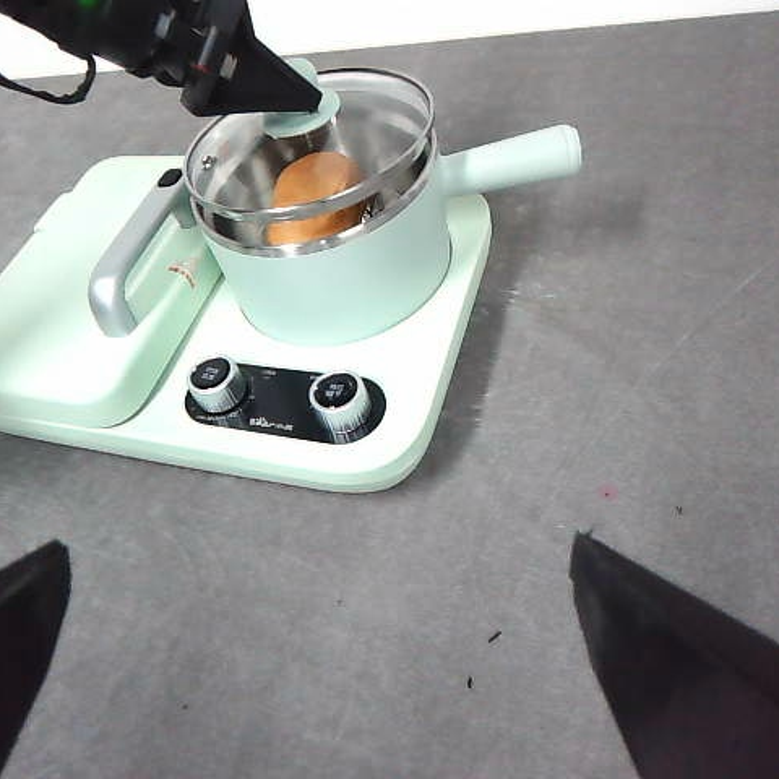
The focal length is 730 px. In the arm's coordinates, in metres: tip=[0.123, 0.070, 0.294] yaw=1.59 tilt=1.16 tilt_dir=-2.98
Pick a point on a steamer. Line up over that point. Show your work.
Steamer: at (340, 276)
Spot straight below the gripper: below the image
Gap right in the image ≈ -0.038 m
Gap up in the image ≈ 0.278 m
Image right, in the arm's axes = (cos(yaw), sin(yaw)) = (cos(1.59), sin(1.59)) = (-0.019, 1.000)
Image up, in the arm's axes = (-sin(yaw), cos(yaw)) = (-1.000, -0.019)
Move = gap right · image right + gap up · image up = -0.038 · (-0.019, 1.000) + 0.278 · (-1.000, -0.019) = (-0.277, -0.043) m
Goal = tip + move = (0.123, 0.070) + (-0.277, -0.043) = (-0.154, 0.027) m
Length of the move = √((-0.277)² + (-0.043)²) = 0.280 m
Lined up before the move (within 0.02 m)? 0.280 ≥ 0.02, so no
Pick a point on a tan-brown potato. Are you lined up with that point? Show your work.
Tan-brown potato: at (315, 193)
Spot straight below the gripper: below the image
Gap right in the image ≈ -0.042 m
Gap up in the image ≈ 0.316 m
Image right, in the arm's axes = (cos(yaw), sin(yaw)) = (cos(1.59), sin(1.59)) = (-0.019, 1.000)
Image up, in the arm's axes = (-sin(yaw), cos(yaw)) = (-1.000, -0.019)
Move = gap right · image right + gap up · image up = -0.042 · (-0.019, 1.000) + 0.316 · (-1.000, -0.019) = (-0.315, -0.048) m
Goal = tip + move = (0.123, 0.070) + (-0.315, -0.048) = (-0.192, 0.022) m
Length of the move = √((-0.315)² + (-0.048)²) = 0.319 m
Lined up (within 0.02 m)? 0.319 ≥ 0.02, so no
